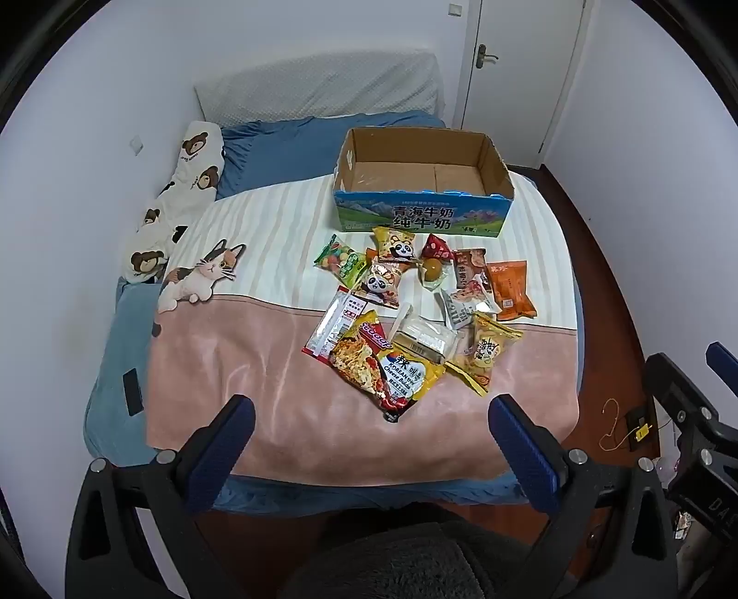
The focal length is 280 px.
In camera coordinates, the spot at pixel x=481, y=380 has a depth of 44.8 cm.
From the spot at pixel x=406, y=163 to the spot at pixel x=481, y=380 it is 55.2 cm.
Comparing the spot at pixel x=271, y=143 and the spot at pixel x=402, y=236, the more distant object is the spot at pixel x=271, y=143.
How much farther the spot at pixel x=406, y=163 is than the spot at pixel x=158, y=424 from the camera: 25.2 cm.
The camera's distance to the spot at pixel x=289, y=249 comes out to 55.9 cm.
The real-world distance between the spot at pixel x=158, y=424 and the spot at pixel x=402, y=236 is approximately 61.6 cm.
